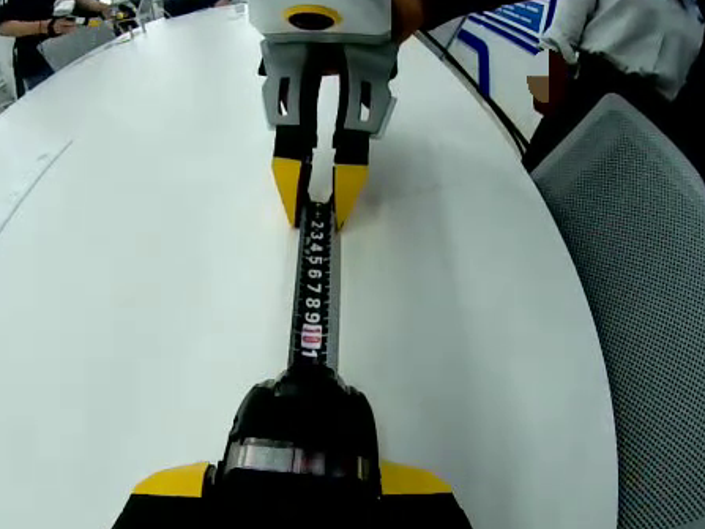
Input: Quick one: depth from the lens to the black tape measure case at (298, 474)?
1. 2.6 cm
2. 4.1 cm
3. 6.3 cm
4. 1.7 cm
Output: 3. 6.3 cm
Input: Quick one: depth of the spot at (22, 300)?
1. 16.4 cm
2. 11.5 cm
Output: 1. 16.4 cm
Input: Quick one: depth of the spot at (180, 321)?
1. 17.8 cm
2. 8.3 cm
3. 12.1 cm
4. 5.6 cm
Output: 1. 17.8 cm
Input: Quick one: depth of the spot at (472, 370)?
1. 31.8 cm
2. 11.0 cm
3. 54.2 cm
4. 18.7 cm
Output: 4. 18.7 cm
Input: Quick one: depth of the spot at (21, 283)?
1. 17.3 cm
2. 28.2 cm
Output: 1. 17.3 cm
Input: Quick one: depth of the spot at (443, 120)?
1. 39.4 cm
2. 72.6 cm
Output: 1. 39.4 cm
